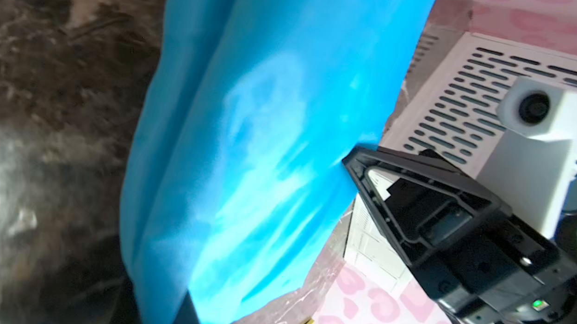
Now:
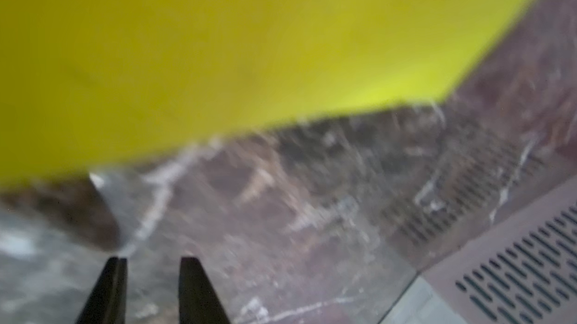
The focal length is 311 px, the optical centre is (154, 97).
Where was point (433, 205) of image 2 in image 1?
hidden
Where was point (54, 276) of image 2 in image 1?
out of view
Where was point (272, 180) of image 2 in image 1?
out of view
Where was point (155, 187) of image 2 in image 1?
out of view
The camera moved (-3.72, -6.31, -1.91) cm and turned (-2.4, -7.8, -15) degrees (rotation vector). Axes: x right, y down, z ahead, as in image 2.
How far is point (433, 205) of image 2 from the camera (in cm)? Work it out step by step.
Same point in image 1: hidden, so can't triangulate
Estimated depth: about 21.9 cm
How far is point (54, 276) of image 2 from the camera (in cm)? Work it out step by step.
Same point in image 1: out of view, so can't triangulate
Estimated depth: about 9.5 cm
